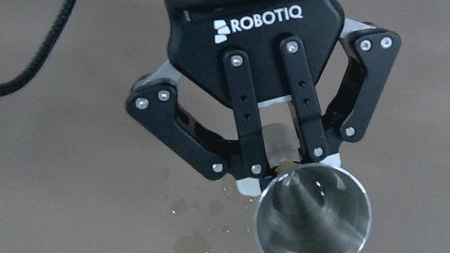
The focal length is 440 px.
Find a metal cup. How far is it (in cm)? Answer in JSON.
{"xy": [314, 213], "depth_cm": 22.1}
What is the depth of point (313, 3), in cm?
19.9
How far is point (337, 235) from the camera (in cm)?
21.4
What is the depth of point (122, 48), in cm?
40.4
